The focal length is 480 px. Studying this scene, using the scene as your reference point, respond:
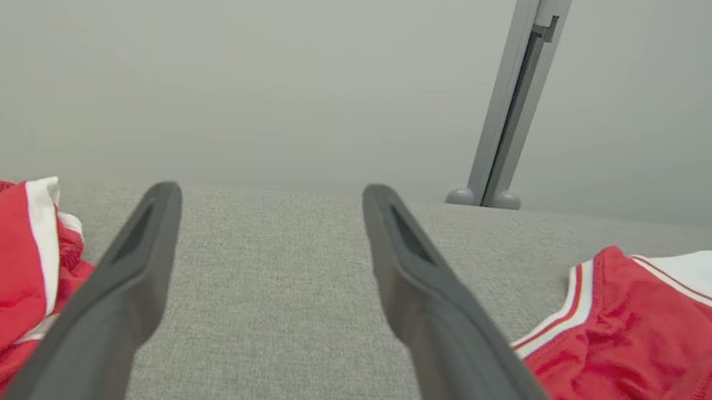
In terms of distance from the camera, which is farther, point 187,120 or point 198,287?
point 187,120

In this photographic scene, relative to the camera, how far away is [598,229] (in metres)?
0.450

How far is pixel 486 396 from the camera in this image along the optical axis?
2.58 inches

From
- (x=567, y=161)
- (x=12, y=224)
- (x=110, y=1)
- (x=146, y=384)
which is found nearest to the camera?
(x=146, y=384)

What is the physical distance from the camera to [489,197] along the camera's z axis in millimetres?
782

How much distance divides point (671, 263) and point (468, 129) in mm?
370

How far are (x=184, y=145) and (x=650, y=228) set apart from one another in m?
0.576

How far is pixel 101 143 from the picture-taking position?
676 millimetres

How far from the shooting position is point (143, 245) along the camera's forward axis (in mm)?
83

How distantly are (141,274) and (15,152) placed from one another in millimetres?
775

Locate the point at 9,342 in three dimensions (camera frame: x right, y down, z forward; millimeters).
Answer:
(-165, 70, 210)

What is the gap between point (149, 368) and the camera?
237 mm

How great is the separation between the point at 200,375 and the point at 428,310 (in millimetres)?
199

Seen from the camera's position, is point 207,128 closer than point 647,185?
Yes

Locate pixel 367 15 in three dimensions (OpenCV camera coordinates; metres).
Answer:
(0.015, -0.242, 0.620)

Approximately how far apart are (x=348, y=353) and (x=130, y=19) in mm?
548

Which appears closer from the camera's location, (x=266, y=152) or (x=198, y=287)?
(x=198, y=287)

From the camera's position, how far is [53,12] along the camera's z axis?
22.71 inches

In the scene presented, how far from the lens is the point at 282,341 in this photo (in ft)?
0.874

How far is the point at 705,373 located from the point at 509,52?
493 mm

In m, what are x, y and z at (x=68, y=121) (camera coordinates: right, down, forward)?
(-0.428, -0.116, 0.654)

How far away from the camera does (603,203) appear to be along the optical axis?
789 mm

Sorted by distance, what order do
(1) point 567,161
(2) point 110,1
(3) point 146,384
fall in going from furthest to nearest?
(1) point 567,161 > (2) point 110,1 > (3) point 146,384
